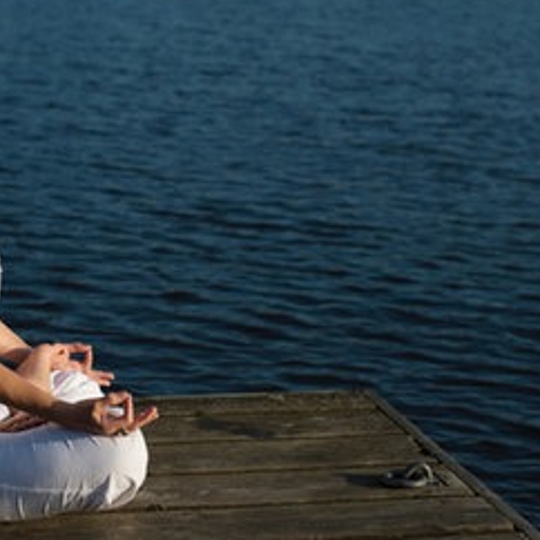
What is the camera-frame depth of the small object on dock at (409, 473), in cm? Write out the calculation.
Edges: (383, 483), (434, 470)
Actual span parallel to the image plane ≈ 16.9 cm
Span in the image = √((434 − 383)² + (483 − 470)²) = 53 px
Focal length ≈ 1570 px
Distance from the camera = focal length × actual span / span in the image = 1570 × 16.9 / 53 = 500.6 cm
